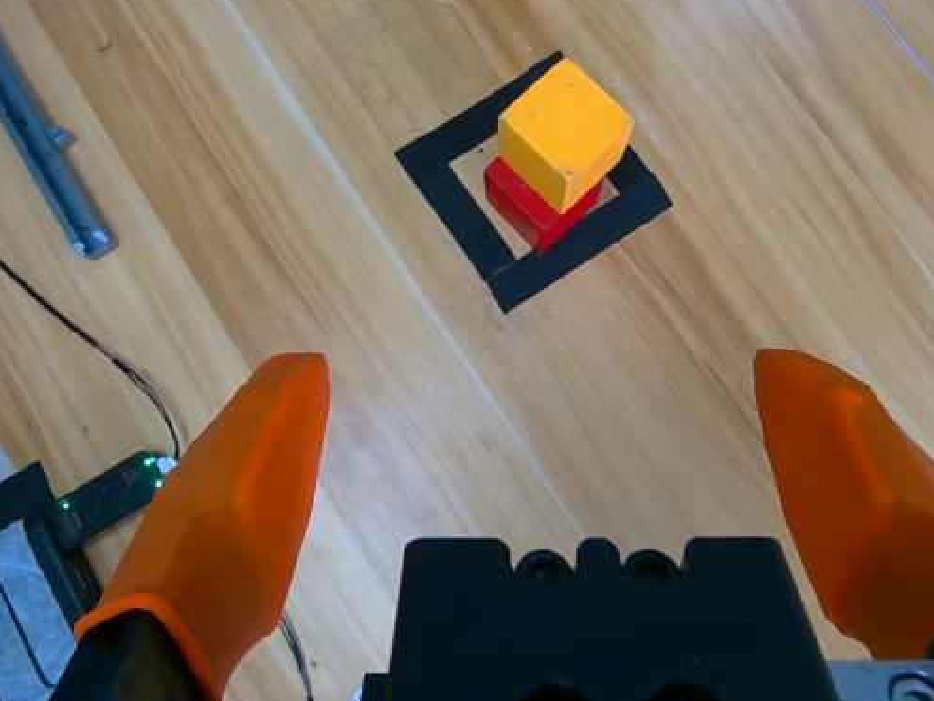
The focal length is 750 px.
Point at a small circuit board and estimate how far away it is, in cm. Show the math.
Position in the image: (88, 501)
Endpoints: (99, 474), (126, 518)
Span in the image = √((126 − 99)² + (518 − 474)²) = 52 px
Real span ≈ 2.5 cm
Distance from the camera = focal length × real span ÷ span in the image = 750 × 2.5 ÷ 52 = 36.1 cm
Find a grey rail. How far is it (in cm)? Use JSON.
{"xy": [2, 76], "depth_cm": 37.4}
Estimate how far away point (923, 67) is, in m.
0.39
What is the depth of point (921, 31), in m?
0.39
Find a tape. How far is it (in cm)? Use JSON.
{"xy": [470, 233], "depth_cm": 37.4}
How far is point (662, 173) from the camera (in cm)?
37.9
